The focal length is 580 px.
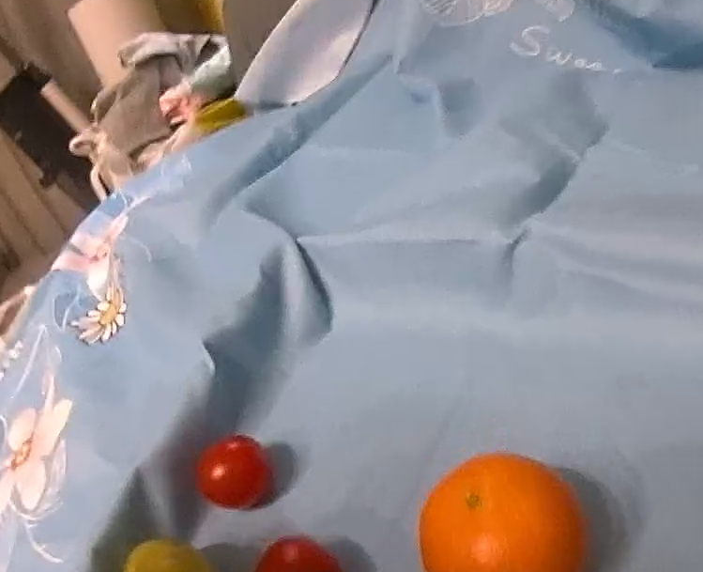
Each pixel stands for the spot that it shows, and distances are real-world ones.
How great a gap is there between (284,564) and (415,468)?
5.8 cm

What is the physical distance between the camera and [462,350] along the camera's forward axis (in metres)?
0.219

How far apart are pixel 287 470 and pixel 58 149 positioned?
1.280 meters

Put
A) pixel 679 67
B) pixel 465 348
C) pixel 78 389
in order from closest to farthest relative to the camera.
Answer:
1. pixel 465 348
2. pixel 78 389
3. pixel 679 67

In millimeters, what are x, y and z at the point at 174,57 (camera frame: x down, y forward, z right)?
(-305, 698, -244)

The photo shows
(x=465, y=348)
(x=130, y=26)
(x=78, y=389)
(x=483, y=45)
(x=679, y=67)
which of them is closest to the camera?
(x=465, y=348)

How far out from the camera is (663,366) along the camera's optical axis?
0.172 m

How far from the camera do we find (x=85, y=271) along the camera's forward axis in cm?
44.1

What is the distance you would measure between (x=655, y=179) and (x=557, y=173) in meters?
0.047

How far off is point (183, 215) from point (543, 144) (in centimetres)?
25.0

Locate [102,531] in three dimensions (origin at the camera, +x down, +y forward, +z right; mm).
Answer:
(81, 186, -96)

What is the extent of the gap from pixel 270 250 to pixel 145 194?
0.907 feet

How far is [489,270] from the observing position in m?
0.221

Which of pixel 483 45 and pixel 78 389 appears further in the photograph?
pixel 483 45

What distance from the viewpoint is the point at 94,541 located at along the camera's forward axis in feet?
0.601

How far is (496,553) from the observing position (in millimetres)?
120

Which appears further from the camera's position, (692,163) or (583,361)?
(692,163)

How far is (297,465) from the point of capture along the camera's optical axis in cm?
21.1

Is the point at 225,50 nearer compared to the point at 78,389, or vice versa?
the point at 78,389

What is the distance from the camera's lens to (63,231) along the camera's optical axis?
182.5 centimetres

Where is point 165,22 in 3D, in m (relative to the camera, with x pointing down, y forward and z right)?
(-0.583, 1.126, -0.428)

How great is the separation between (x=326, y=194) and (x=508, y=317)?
0.174 m

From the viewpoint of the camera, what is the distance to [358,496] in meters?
0.189
